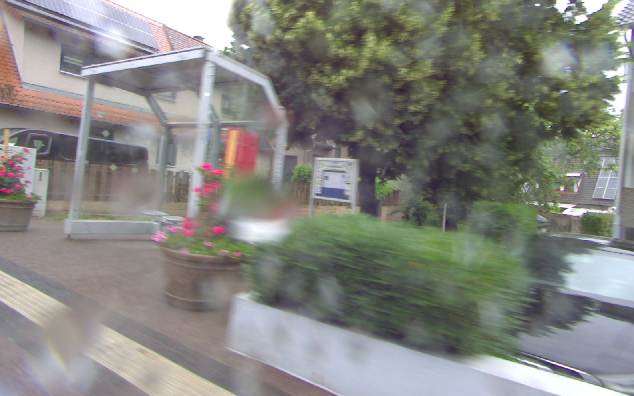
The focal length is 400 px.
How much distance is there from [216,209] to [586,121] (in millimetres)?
8557

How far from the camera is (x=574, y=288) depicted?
170 inches

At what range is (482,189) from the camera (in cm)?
842

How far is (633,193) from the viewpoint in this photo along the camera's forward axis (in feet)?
36.7

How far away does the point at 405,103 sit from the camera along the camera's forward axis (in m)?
6.15

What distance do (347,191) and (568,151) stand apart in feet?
77.6

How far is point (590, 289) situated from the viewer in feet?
16.5

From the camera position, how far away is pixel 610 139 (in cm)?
2334

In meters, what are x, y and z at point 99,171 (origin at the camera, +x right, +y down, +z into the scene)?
(-5.55, -0.65, 10.45)

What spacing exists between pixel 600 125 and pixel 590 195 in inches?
1694

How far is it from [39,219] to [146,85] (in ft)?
15.0

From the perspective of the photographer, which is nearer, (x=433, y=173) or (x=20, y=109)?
(x=433, y=173)

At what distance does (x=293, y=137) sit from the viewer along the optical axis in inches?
432

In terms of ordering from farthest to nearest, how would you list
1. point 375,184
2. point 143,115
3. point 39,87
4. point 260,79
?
point 143,115 > point 39,87 > point 375,184 > point 260,79

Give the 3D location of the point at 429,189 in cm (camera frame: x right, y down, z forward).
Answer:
(249, -18, 861)

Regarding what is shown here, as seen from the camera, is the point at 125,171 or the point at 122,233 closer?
the point at 122,233

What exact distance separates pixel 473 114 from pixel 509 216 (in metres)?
1.95

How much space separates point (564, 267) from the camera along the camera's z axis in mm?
4781

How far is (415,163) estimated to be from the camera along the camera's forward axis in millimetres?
7540

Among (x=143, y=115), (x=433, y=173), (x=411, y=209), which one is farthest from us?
(x=411, y=209)

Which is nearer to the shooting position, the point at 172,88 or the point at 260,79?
the point at 260,79

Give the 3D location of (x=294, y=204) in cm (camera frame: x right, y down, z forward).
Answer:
(-91, 25, 1686)

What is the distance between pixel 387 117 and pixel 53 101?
1187 centimetres
